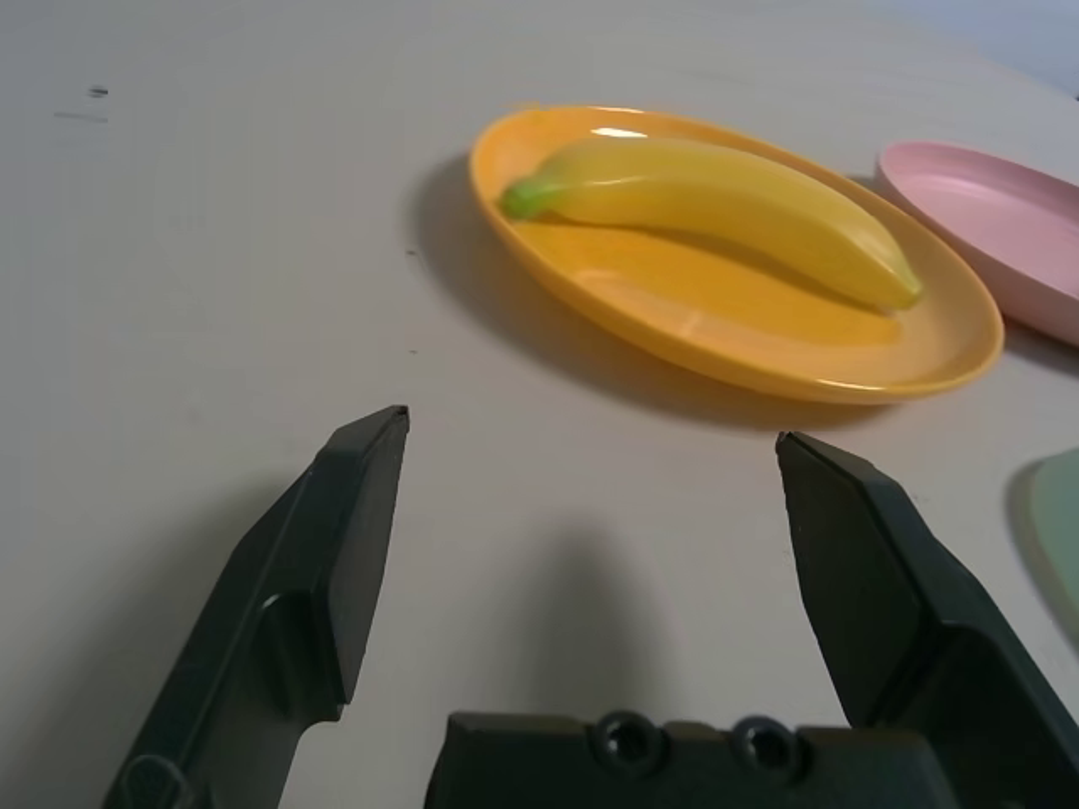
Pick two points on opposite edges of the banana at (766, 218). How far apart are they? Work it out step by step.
Physical span ~ 13.6 cm
Edge pixels: (543, 163), (900, 251)
Span in the image = sqrt((900 - 543)**2 + (251 - 163)**2) = 368 px
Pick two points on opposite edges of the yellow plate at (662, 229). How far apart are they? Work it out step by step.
Physical span ~ 18.8 cm
Edge pixels: (473, 154), (991, 361)
Span in the image = sqrt((991 - 473)**2 + (361 - 154)**2) = 558 px
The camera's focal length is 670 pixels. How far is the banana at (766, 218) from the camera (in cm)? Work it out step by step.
Distance from the camera = focal length * physical span / span in the image = 670 * 13.6 / 368 = 24.8 cm
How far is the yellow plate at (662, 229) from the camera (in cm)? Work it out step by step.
Distance from the camera = focal length * physical span / span in the image = 670 * 18.8 / 558 = 22.6 cm
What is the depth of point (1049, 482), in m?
0.20
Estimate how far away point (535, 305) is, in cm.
21.9
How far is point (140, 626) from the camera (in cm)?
12.0
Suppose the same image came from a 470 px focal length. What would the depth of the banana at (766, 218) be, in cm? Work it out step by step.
Distance from the camera = focal length * physical span / span in the image = 470 * 13.6 / 368 = 17.4 cm
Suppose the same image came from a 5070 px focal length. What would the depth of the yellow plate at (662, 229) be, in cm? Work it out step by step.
Distance from the camera = focal length * physical span / span in the image = 5070 * 18.8 / 558 = 170.8 cm
